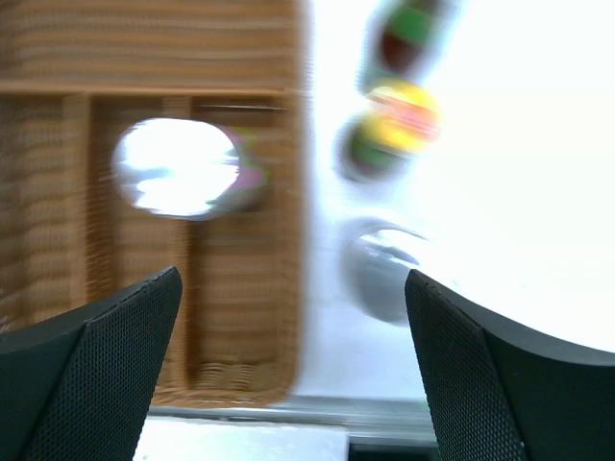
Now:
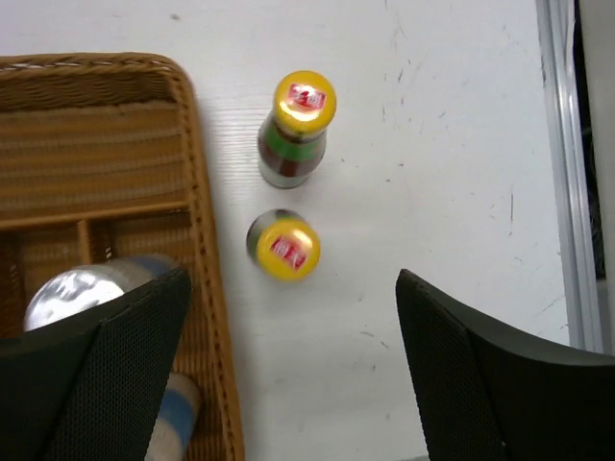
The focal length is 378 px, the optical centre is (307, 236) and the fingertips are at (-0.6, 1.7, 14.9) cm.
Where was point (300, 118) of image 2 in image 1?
out of view
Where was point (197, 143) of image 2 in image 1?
[298, 32]
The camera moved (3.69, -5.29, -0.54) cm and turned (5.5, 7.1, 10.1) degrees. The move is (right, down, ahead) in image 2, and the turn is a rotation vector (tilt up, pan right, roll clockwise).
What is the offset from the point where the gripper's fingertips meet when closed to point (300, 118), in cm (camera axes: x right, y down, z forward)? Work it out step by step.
Same point in image 1: out of view, so can't triangulate
Depth by eye ≈ 19.4 cm
Right of the camera = (x - centre x) * depth / focal length = (300 - 307) * 19.4 / 378 = -0.4 cm
Down from the camera = (y - centre y) * depth / focal length = (118 - 236) * 19.4 / 378 = -6.1 cm
From the fingertips = (right, down, depth) - fingertips = (-0.4, -6.1, 19.4) - (-0.6, 1.7, 14.9) = (0.2, -7.8, 4.5) cm
Would closing now pinch that exact spot? no
